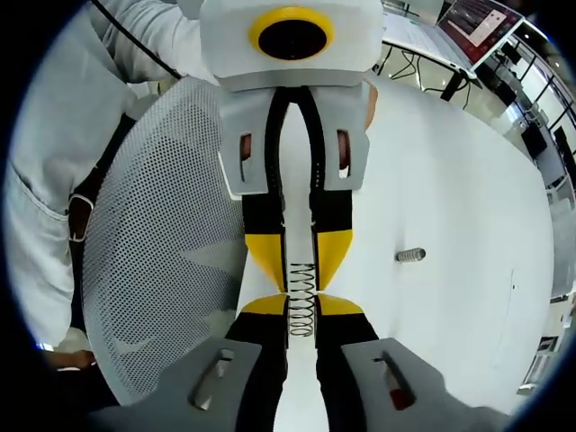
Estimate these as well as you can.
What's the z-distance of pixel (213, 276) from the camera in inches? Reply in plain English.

Depth: 9.2 inches.

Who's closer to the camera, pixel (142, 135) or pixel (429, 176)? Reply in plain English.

Pixel (142, 135), by the look of it.

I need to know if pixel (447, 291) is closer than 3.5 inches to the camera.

no

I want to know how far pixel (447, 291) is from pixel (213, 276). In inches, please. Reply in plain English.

It's about 13.8 inches.

